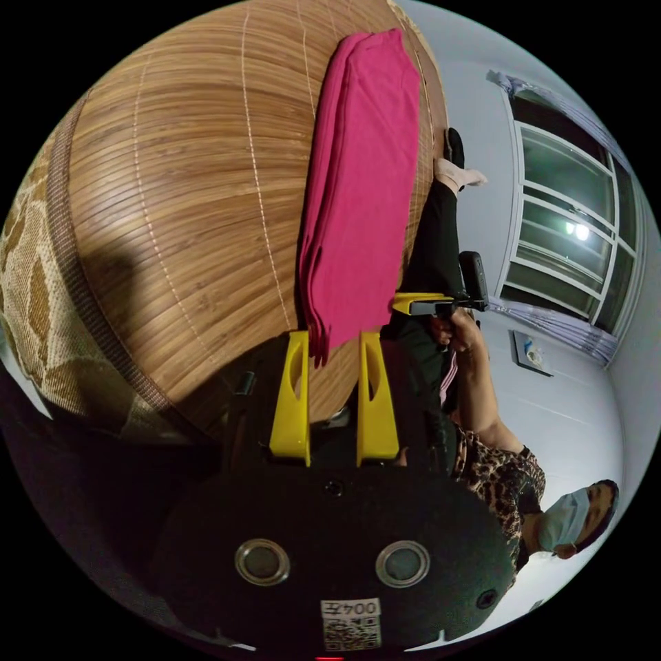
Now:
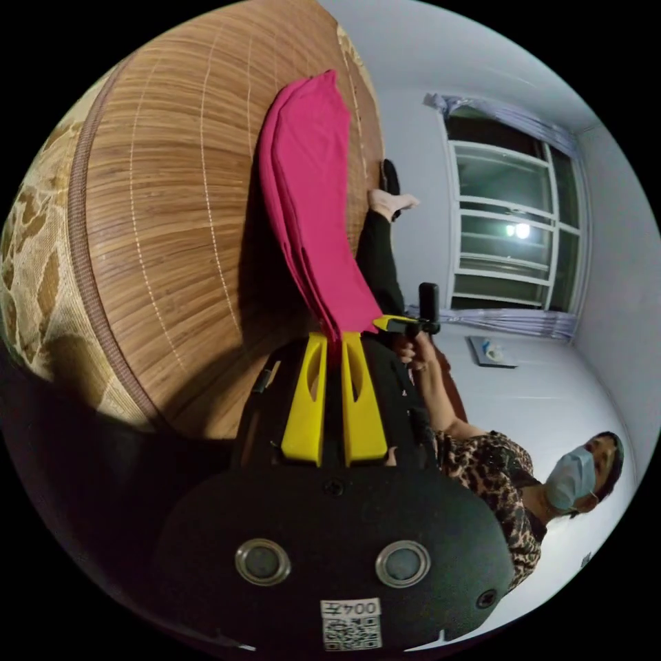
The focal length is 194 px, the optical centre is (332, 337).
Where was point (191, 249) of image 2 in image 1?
[230, 225]
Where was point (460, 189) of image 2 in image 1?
[525, 173]
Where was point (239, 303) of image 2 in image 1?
[293, 290]
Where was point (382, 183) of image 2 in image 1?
[447, 153]
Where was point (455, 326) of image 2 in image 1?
[501, 317]
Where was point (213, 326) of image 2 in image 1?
[260, 321]
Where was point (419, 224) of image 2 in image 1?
[480, 202]
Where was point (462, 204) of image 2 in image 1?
[526, 189]
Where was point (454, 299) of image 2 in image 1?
[505, 287]
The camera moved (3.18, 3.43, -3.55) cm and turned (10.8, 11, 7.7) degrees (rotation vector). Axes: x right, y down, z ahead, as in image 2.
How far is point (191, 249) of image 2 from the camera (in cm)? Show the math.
In image 1: (230, 225)
Lens distortion: too large to triangulate
Depth ≈ 13.0 cm
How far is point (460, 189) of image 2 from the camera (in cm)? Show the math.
In image 1: (525, 173)
Lens distortion: too large to triangulate
Depth ≈ 159.9 cm
